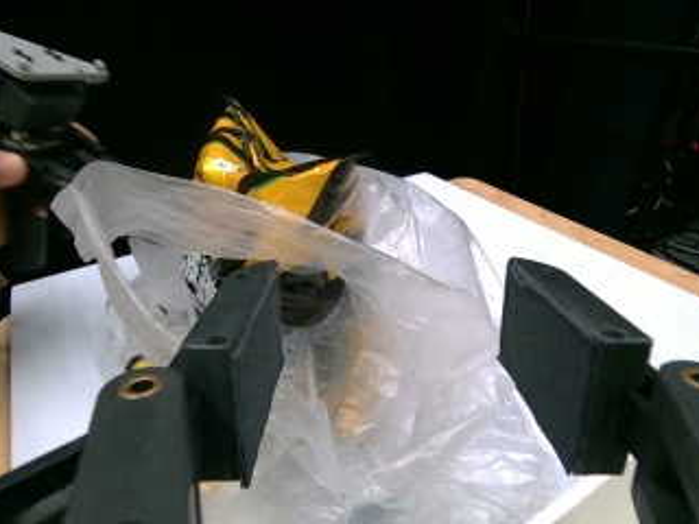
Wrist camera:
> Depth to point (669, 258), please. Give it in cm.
About 161.7 centimeters
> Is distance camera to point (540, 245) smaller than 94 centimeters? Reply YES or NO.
YES
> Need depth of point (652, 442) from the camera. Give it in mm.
About 64 millimeters
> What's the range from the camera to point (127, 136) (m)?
About 1.111 meters
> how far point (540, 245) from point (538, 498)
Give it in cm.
About 29.2 centimeters
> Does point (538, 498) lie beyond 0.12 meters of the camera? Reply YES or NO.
YES
